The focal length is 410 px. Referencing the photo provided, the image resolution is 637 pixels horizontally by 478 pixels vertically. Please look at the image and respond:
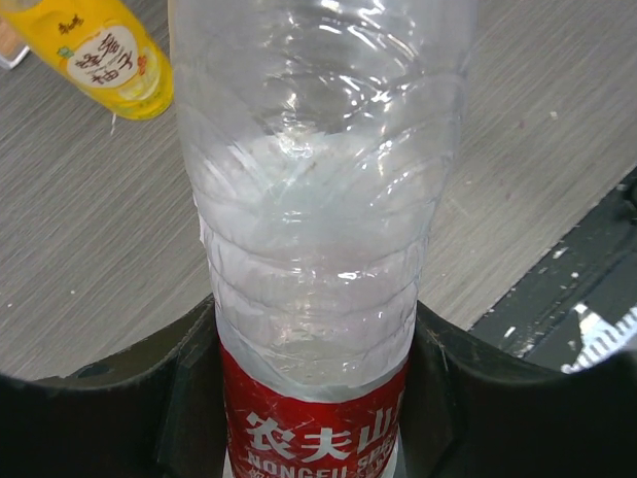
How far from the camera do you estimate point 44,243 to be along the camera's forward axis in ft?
1.187

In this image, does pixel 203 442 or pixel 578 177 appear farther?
pixel 578 177

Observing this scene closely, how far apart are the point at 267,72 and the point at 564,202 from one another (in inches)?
16.21

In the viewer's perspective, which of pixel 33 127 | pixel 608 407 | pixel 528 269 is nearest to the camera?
pixel 608 407

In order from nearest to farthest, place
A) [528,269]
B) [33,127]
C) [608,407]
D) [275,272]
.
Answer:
[608,407], [275,272], [33,127], [528,269]

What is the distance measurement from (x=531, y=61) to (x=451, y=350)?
1.339 ft

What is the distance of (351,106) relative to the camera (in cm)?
7.7

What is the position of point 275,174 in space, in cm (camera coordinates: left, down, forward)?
(0.8, -1.2, 7.8)

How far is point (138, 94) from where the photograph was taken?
30.7 centimetres

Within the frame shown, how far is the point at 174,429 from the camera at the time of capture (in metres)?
0.074

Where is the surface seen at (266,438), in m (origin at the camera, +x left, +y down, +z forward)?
(0.012, 0.047, 0.095)

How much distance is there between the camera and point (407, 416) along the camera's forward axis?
10.6 cm

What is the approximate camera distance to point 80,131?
36.1cm

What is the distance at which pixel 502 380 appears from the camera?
0.060 m

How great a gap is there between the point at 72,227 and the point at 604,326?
52.6cm

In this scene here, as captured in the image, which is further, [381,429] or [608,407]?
[381,429]

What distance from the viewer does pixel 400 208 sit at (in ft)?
0.266

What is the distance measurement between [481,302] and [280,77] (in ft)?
1.221

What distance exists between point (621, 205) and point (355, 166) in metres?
0.444

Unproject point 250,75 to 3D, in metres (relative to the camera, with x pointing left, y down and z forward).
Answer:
(0.013, -0.031, 0.077)

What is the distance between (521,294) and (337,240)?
1.246 ft

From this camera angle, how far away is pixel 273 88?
0.077 metres
